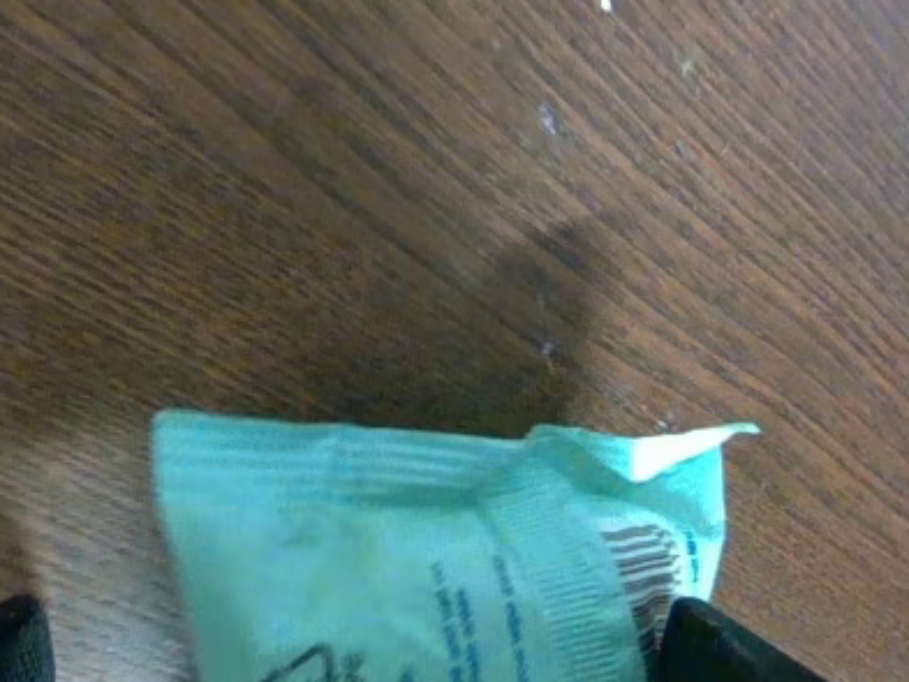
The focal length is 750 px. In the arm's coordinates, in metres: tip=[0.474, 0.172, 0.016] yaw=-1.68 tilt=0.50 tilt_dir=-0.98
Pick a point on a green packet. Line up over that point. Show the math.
Green packet: pixel (435, 576)
Going straight down, the gripper lands at: (343, 640)
Gap right in the image ≈ 0.010 m
Gap up in the image ≈ 0.009 m
Image right, in the arm's axes = (cos(yaw), sin(yaw)) = (cos(-1.68), sin(-1.68)) = (-0.109, -0.994)
Image up, in the arm's axes = (-sin(yaw), cos(yaw)) = (0.994, -0.109)
Move = gap right × image right + gap up × image up = 0.010 × (-0.109, -0.994) + 0.009 × (0.994, -0.109) = (0.008, -0.011) m
Goal = tip + move = (0.474, 0.172) + (0.008, -0.011) = (0.482, 0.161) m
Distance to move = √(0.008² + (-0.011)²) = 0.014 m
Lined up to begin with (within 0.02 m)? 0.014 < 0.02, so yes
